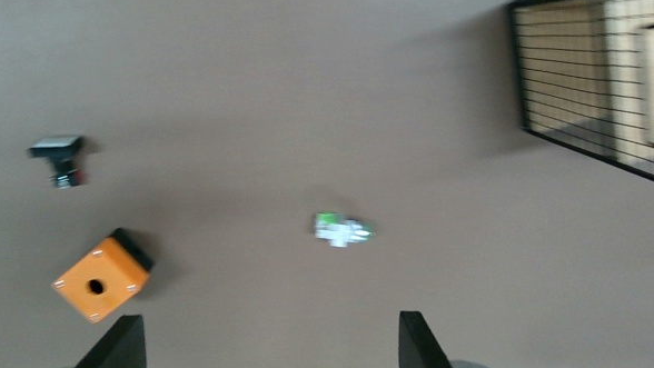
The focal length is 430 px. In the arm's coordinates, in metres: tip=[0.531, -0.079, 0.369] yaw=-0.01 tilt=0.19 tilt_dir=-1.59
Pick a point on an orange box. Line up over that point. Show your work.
Orange box: at (111, 275)
Where the gripper would land: (293, 124)
Gap right in the picture ≈ -0.218 m
Gap up in the picture ≈ -0.161 m
Picture right, in the arm's axes = (cos(yaw), sin(yaw)) = (cos(-0.01), sin(-0.01)) = (1.000, -0.010)
Picture up, in the arm's axes = (-sin(yaw), cos(yaw)) = (0.010, 1.000)
Move = gap right × picture right + gap up × picture up = -0.218 × (1.000, -0.010) + (-0.161) × (0.010, 1.000) = (-0.220, -0.159) m
Target = tip + move = (0.531, -0.079) + (-0.220, -0.159) = (0.311, -0.238) m
Distance to move = √((-0.220)² + (-0.159)²) = 0.271 m
Lined up before moving (within 0.02 m)? 0.271 ≥ 0.02, so no
